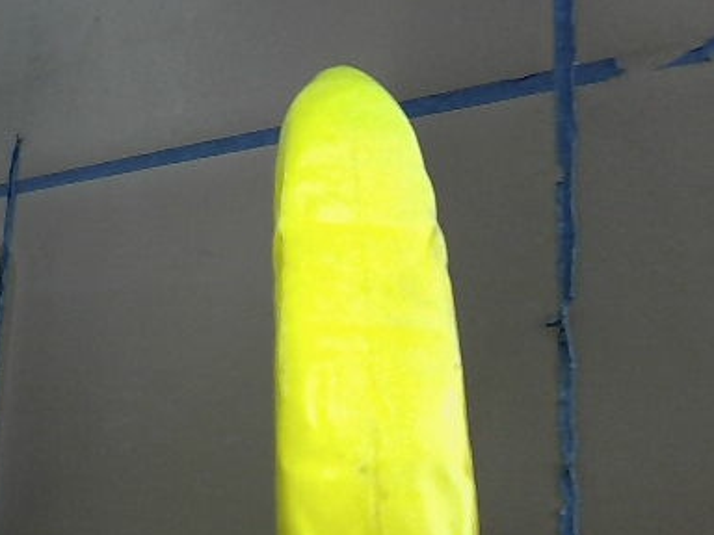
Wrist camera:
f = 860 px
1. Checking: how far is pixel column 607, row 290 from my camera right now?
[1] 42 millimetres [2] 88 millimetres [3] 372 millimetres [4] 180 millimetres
3
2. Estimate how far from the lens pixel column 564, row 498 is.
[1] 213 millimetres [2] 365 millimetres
2
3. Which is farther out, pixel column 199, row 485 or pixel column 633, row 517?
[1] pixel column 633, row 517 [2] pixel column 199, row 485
2
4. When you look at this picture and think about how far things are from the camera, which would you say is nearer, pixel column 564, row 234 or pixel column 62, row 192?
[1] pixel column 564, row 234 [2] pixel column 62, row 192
1
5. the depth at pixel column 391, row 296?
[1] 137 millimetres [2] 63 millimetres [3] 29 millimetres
1
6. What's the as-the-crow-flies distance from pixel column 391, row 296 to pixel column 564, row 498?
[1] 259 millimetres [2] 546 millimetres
1
